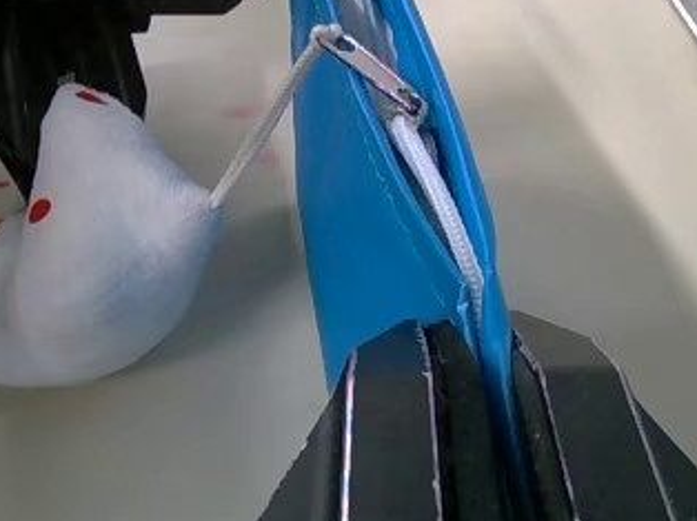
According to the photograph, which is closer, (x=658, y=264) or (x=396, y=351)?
(x=396, y=351)

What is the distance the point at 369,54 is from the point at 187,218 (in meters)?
0.059

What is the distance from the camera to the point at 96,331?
172 mm

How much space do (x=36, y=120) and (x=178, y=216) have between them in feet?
0.175

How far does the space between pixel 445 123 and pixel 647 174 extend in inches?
5.10

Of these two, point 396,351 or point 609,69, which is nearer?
point 396,351

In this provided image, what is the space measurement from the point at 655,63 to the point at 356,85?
16.6 cm

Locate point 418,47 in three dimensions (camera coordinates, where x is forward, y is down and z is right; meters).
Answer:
(0.133, -0.032, 0.011)

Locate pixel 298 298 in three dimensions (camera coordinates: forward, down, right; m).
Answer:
(0.207, 0.009, -0.012)

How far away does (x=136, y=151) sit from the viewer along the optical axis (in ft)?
0.594

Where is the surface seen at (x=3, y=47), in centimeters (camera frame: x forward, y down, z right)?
(21.7, -5.2, -8.4)

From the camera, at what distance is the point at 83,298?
0.170 m

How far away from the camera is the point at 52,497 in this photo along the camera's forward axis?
0.177m

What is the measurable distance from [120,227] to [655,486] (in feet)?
0.423

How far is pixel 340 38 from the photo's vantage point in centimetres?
14.1

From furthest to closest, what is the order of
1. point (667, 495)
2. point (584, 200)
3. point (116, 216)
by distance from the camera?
point (584, 200), point (116, 216), point (667, 495)

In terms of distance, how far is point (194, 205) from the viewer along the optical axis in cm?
17.9

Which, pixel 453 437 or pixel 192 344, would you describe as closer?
pixel 453 437

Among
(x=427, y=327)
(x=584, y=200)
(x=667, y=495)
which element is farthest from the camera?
(x=584, y=200)

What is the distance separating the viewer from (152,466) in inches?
7.04

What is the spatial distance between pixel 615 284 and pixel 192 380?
98mm

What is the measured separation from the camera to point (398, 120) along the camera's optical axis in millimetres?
121

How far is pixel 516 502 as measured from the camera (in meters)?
0.069
